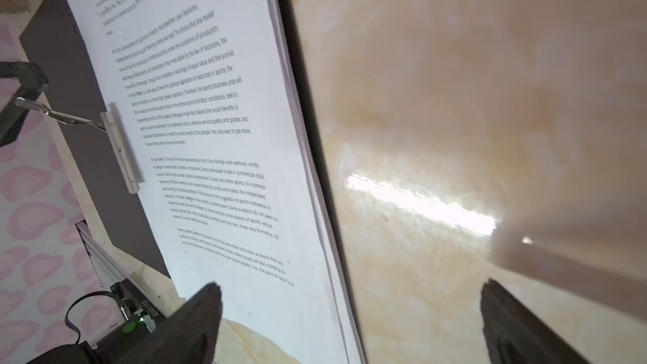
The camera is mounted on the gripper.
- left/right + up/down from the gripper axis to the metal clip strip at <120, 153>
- left 8.2 inches and down 1.2 inches
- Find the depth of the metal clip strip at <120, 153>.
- 9.7 inches
